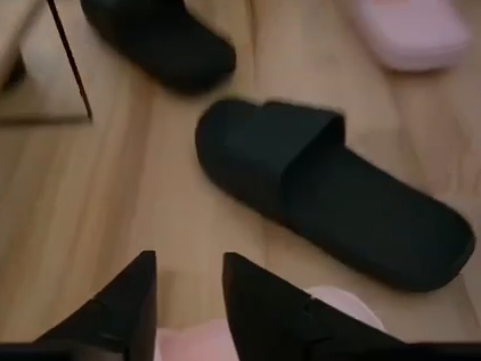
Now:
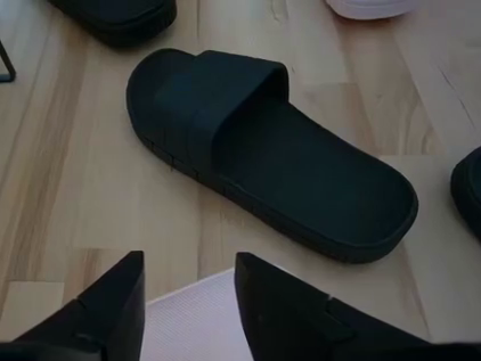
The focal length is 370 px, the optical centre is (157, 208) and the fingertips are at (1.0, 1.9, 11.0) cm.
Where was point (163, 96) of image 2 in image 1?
[232, 142]
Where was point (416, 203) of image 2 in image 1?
[473, 239]
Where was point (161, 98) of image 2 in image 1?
[230, 144]
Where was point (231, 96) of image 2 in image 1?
[297, 142]
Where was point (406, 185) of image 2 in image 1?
[462, 221]
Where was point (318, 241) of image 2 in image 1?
[379, 271]
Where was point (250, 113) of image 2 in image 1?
[311, 156]
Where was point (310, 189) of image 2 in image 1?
[370, 224]
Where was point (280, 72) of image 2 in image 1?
[338, 120]
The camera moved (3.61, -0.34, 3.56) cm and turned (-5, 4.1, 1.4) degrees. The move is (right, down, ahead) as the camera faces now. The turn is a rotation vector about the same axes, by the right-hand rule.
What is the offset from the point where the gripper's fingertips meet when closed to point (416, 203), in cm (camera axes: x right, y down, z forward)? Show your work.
Same point in image 1: (473, 239)
Lens distortion: small, but the point shifts too little to triangulate reliably
Estimated depth: about 23.2 cm
Right of the camera: about 16.4 cm
Down from the camera: about -0.3 cm
From the fingertips = (right, down, depth) - fingertips = (16.4, -0.3, 23.2) - (1.0, 1.9, 11.0) = (15.4, -2.2, 12.2) cm
If I closed now, would that point be between the fingertips? no
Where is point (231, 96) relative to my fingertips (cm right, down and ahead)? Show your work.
Same point in image 1: (297, 142)
Lens distortion: small
Without the rotation = (297, 142) rotated by (5, -4.1, -1.4) degrees = (268, 107)
Shift in x = 268 - 231 = 37 px
Pixels from centre = 268 - 157 = 111 px
Depth = (focal length * move right - pixels from centre * move ahead) / shift = (370 * 3.61 - 111 * 3.56) / 37 = (1335.7 - 395.16) / 37 = 940.54 / 37 = 25.4 cm
Right of the camera = (x - centre x) * depth / focal length = (231 - 157) * 25.4 / 370 = 5.1 cm
Down from the camera = (y - centre y) * depth / focal length = (96 - 208) * 25.4 / 370 = -7.7 cm
From the fingertips = (right, down, depth) - fingertips = (5.1, -7.7, 25.4) - (1.0, 1.9, 11.0) = (4.1, -9.6, 14.4) cm
If I closed now, would that point be between the fingertips? no
